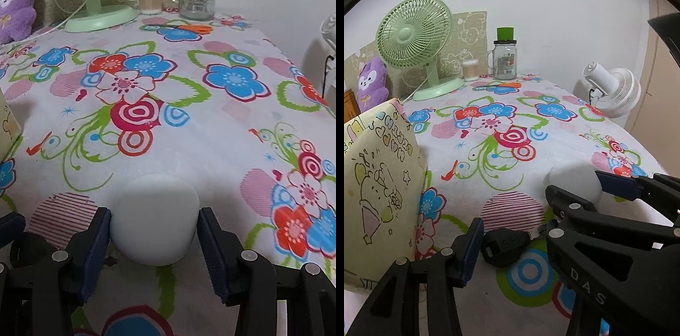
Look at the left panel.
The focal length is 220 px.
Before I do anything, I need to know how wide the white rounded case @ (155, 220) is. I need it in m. 0.045 m
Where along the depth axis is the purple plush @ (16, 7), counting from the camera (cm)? 38.7 cm
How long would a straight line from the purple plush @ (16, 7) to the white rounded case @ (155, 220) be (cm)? 61.0 cm
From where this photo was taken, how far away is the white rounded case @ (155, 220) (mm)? 108 mm
